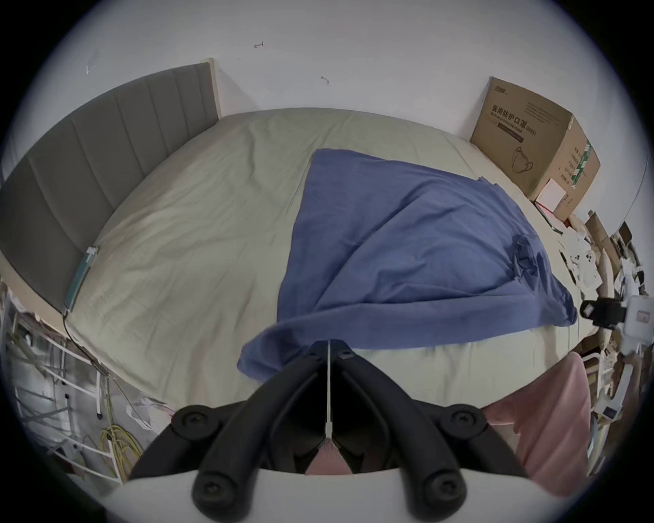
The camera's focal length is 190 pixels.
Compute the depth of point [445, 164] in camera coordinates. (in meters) 0.478
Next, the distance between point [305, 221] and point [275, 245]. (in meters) 0.061
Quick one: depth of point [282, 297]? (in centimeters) 21.0
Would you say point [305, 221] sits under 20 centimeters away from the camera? no
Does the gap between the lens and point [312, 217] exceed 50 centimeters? no
